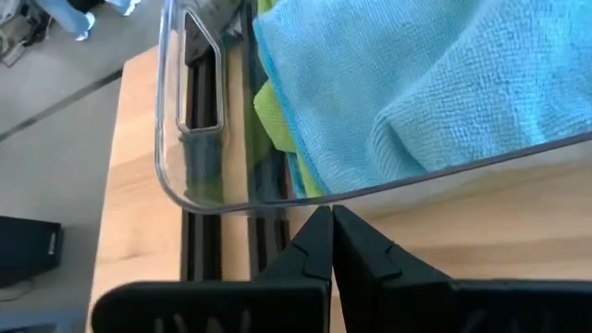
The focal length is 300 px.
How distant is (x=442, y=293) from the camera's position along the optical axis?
0.035 meters

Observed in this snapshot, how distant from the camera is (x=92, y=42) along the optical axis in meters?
2.272

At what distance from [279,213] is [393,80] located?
0.350 ft

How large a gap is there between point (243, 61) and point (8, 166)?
2879mm

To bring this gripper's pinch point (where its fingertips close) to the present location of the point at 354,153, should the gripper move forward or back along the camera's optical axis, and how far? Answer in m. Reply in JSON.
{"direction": "forward", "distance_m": 0.059}

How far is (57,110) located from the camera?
215.8cm

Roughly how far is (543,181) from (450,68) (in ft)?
0.241

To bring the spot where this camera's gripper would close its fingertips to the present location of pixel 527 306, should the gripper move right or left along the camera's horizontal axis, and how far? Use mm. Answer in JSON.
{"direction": "right", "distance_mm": 17}

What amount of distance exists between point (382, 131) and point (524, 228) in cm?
8.3

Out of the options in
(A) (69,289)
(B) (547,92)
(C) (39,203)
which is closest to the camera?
(B) (547,92)

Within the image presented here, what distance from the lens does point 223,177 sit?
22.8 cm

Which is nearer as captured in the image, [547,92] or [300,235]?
[300,235]

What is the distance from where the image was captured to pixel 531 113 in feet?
0.438

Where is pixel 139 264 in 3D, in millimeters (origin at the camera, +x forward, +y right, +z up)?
(241, -129, -77)

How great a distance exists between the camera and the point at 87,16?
240.5 cm

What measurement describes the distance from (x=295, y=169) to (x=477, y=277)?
0.382ft

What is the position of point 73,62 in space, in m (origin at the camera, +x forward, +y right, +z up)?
(2.307, -1.754, 0.834)

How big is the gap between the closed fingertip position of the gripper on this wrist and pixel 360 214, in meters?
0.076

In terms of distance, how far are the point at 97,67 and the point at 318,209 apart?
261.9cm

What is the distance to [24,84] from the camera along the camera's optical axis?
8.375ft

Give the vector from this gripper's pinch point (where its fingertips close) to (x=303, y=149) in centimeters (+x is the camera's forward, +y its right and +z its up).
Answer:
(7.1, -0.7, 3.1)

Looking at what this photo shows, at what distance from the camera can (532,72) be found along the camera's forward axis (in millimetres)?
133

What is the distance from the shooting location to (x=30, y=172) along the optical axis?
6.698 feet

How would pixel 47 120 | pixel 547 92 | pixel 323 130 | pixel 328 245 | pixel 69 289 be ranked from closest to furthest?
pixel 328 245 → pixel 547 92 → pixel 323 130 → pixel 69 289 → pixel 47 120

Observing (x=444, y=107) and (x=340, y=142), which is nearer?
(x=444, y=107)

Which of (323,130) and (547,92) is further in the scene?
(323,130)

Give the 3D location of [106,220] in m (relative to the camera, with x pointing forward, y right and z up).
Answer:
(0.275, -0.178, -0.047)
